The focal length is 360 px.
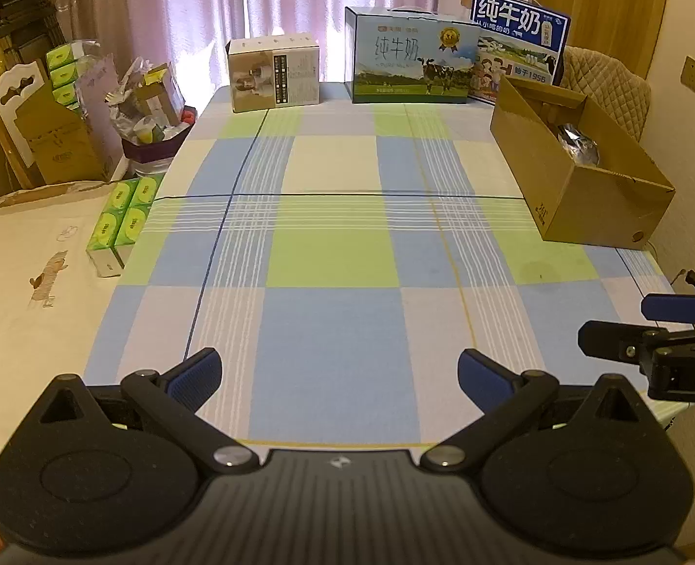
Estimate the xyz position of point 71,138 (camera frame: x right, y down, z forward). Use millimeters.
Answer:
(-1063, -544, 1035)

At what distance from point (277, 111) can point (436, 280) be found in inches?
20.12

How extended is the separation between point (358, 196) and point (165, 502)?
511 mm

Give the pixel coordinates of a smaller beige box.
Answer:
[275, 73]

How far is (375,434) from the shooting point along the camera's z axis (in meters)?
0.309

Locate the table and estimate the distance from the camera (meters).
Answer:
(336, 246), 0.464 meters

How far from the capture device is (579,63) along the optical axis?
68.7 cm

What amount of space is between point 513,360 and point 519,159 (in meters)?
0.370

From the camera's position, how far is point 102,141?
1.132m

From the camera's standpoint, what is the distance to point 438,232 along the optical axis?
0.486 m

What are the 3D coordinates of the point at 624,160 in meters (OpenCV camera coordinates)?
(0.508, -0.216, 0.501)

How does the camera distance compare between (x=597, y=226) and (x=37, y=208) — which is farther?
(x=37, y=208)

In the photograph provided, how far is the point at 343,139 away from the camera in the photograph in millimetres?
634

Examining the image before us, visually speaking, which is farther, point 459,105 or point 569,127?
point 459,105

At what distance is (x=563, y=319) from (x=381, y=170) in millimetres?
360

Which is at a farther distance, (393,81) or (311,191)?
(393,81)

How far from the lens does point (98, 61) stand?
3.732ft

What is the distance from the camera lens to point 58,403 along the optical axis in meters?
0.067

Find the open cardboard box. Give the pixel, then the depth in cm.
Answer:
(580, 187), 39.4 cm

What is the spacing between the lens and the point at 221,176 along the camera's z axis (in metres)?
0.554
